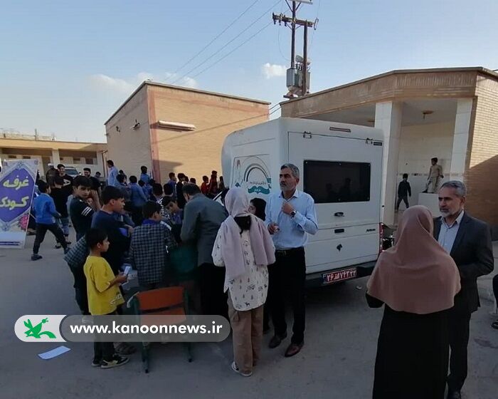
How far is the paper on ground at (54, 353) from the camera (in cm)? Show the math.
Endpoints: (40, 358), (68, 347)
Real size ~ 32.2 cm
Apparent size = sqrt((68 - 40)**2 + (358 - 347)**2) = 30 px
Focal length ~ 280 px
Distance from the camera = focal length * real size / apparent size = 280 * 32.2 / 30 = 300.5 cm
